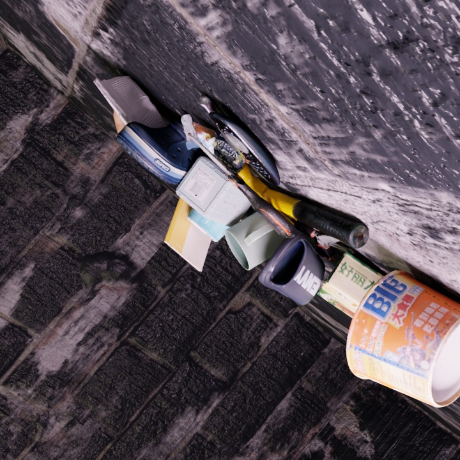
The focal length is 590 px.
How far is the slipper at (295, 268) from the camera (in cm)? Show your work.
Edges: (309, 237), (277, 291)
True size parallel to the image plane ≈ 11.0 cm
Apparent size = sqrt((309 - 277)^2 + (291 - 237)^2) = 63 px
Depth = focal length * true size / apparent size = 590 * 11.0 / 63 = 103.0 cm
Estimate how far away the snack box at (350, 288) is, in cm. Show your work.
Edges: (363, 264), (334, 306)
True size parallel to the image plane ≈ 8.6 cm
Apparent size = sqrt((363 - 334)^2 + (306 - 264)^2) = 51 px
Depth = focal length * true size / apparent size = 590 * 8.6 / 51 = 99.5 cm
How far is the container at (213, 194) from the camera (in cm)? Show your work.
Edges: (187, 172), (240, 217)
True size parallel to the image plane ≈ 11.9 cm
Apparent size = sqrt((240 - 187)^2 + (217 - 172)^2) = 70 px
Depth = focal length * true size / apparent size = 590 * 11.9 / 70 = 100.3 cm
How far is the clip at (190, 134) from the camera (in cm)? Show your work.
Edges: (186, 114), (193, 148)
True size parallel to the image plane ≈ 5.7 cm
Apparent size = sqrt((193 - 186)^2 + (148 - 114)^2) = 35 px
Depth = focal length * true size / apparent size = 590 * 5.7 / 35 = 96.1 cm
